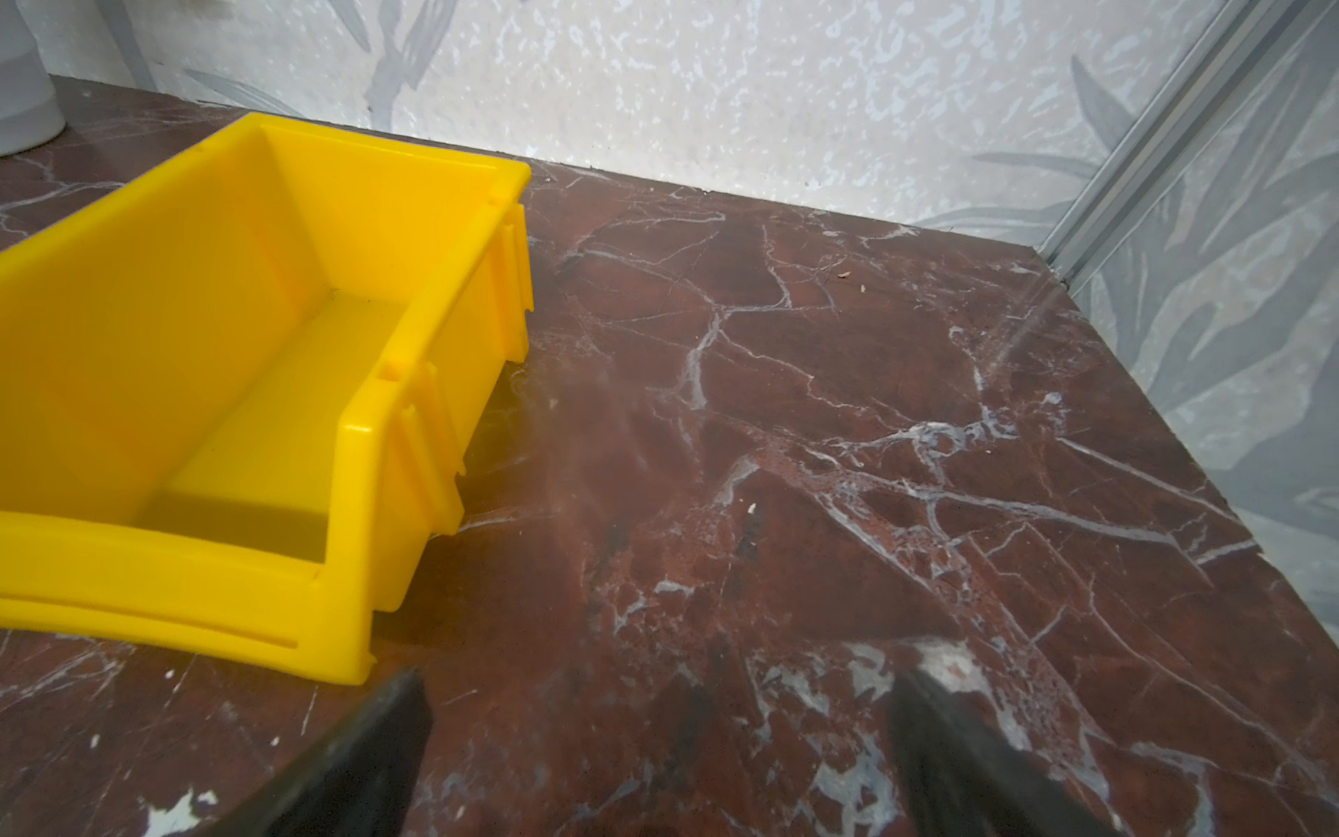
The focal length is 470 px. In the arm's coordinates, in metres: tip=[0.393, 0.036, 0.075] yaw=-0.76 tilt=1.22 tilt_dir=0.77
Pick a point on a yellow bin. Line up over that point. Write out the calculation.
Yellow bin: pixel (262, 326)
Going straight down, the gripper lands at: (635, 757)
Gap right in the picture ≈ -0.171 m
Gap up in the picture ≈ 0.138 m
Picture right, in the arm's axes = (cos(yaw), sin(yaw)) = (cos(-0.76), sin(-0.76)) = (0.725, -0.689)
Picture up, in the arm's axes = (-sin(yaw), cos(yaw)) = (0.689, 0.725)
Move = gap right × picture right + gap up × picture up = -0.171 × (0.725, -0.689) + 0.138 × (0.689, 0.725) = (-0.029, 0.218) m
Goal = tip + move = (0.393, 0.036) + (-0.029, 0.218) = (0.364, 0.254) m
Distance to move = √((-0.029)² + 0.218²) = 0.220 m
Lined up before the move (within 0.02 m)? 0.220 ≥ 0.02, so no
